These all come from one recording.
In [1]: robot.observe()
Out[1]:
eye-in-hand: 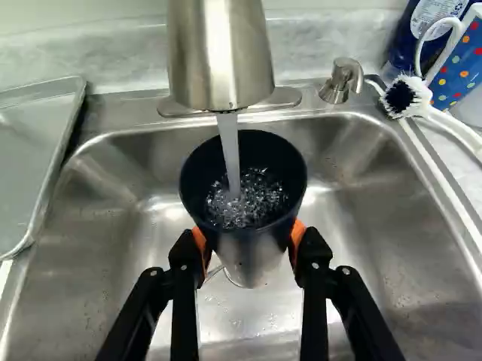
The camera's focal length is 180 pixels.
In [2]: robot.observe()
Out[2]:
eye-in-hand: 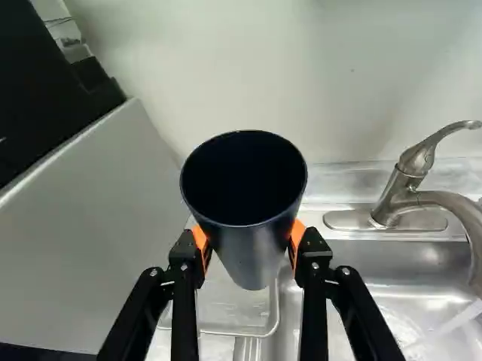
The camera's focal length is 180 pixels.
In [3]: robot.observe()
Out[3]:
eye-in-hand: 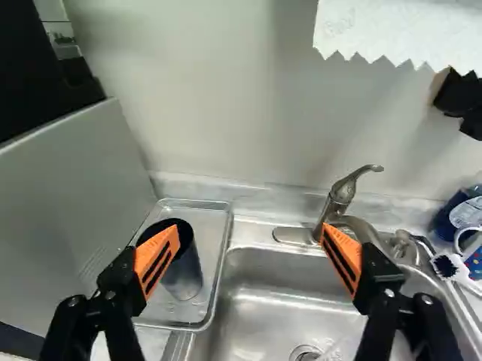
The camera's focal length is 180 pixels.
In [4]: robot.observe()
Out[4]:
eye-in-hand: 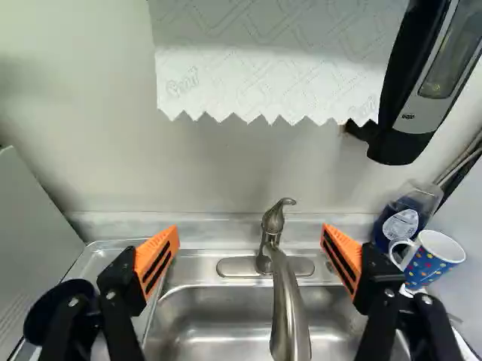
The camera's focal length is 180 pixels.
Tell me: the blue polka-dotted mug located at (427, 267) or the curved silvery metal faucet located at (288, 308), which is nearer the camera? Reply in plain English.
When the blue polka-dotted mug located at (427, 267) and the curved silvery metal faucet located at (288, 308) are compared by distance to the camera, the closer is the curved silvery metal faucet.
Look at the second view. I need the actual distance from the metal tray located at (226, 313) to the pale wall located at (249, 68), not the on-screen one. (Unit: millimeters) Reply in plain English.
The estimated distance from the pale wall located at (249, 68) to the metal tray located at (226, 313) is 461 mm.
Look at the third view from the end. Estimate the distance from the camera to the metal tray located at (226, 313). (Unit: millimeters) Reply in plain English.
The metal tray located at (226, 313) sits 338 mm from the camera.
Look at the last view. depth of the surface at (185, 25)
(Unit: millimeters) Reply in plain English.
From where the picture was taken, the surface at (185, 25) is about 139 mm away.
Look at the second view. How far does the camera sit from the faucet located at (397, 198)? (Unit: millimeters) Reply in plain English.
The camera sees the faucet located at (397, 198) at a depth of 337 mm.
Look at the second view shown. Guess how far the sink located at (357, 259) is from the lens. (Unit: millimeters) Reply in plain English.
The camera depth at the sink located at (357, 259) is 449 mm.
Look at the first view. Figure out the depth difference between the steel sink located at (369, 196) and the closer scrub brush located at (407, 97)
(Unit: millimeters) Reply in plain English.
The steel sink located at (369, 196) is more remote from the camera than the scrub brush located at (407, 97) by 80 mm.
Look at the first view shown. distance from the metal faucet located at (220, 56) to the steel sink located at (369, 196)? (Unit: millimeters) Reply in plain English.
The direct distance between the metal faucet located at (220, 56) and the steel sink located at (369, 196) works out to 392 mm.
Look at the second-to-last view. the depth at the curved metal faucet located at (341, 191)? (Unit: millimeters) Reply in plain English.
The distance between the lens and the curved metal faucet located at (341, 191) is 375 mm.
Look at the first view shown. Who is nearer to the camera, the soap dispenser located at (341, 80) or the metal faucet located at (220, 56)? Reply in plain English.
Of the soap dispenser located at (341, 80) and the metal faucet located at (220, 56), nearest the camera position is the metal faucet.
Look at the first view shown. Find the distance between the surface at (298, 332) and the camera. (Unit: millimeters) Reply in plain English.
Relative to the camera, the surface at (298, 332) sits at a depth of 342 mm.
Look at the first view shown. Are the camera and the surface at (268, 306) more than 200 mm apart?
yes
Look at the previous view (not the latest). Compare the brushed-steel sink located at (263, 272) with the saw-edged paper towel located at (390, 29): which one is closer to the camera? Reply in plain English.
In the depth comparison of the brushed-steel sink located at (263, 272) and the saw-edged paper towel located at (390, 29), the closer one is the saw-edged paper towel.
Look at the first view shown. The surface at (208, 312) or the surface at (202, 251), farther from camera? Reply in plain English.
Checking the surface at (208, 312) against the surface at (202, 251), the farther from the camera turns out to be the surface at (208, 312).
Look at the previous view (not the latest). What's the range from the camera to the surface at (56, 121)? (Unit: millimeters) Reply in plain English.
Looking through the camera, the surface at (56, 121) is about 258 mm away.
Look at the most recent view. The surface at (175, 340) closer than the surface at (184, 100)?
no
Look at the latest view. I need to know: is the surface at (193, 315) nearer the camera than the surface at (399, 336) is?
no
